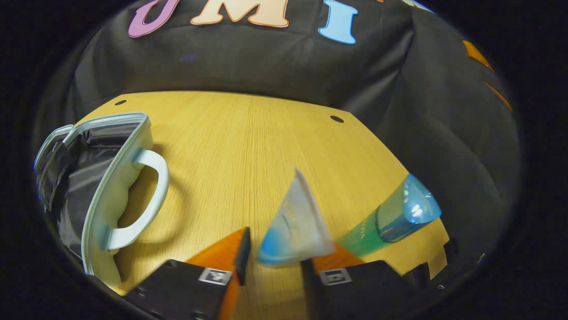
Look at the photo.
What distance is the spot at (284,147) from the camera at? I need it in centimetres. about 32.1 centimetres
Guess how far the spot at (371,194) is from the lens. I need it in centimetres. about 26.3 centimetres
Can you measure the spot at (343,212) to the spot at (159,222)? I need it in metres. about 0.248 metres
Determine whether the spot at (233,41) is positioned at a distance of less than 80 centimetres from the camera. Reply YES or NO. YES
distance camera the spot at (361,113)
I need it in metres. about 0.579 metres
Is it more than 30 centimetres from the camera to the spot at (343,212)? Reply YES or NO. NO
